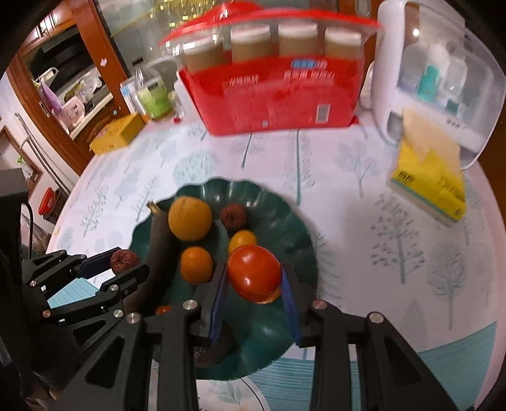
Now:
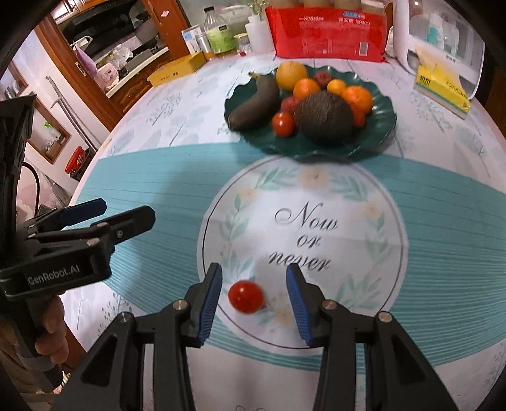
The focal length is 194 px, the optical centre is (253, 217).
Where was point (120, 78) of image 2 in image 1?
[86, 113]
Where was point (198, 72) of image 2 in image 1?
[132, 146]
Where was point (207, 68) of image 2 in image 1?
[139, 142]
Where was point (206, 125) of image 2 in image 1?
hidden
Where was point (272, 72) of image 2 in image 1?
[177, 192]
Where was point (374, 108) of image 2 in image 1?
hidden
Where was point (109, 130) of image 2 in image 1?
[76, 172]
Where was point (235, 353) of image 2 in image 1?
out of view
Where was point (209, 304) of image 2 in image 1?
on the gripper
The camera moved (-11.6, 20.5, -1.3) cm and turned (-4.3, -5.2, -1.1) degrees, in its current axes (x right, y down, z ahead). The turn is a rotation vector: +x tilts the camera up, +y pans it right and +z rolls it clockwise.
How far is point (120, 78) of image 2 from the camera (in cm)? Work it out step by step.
In image 1: (86, 113)
Lens distortion: too large to triangulate
Depth by eye ~ 89.3 cm
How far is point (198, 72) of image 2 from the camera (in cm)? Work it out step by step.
In image 1: (132, 146)
Lens distortion: too large to triangulate
Depth by eye ~ 43.2 cm
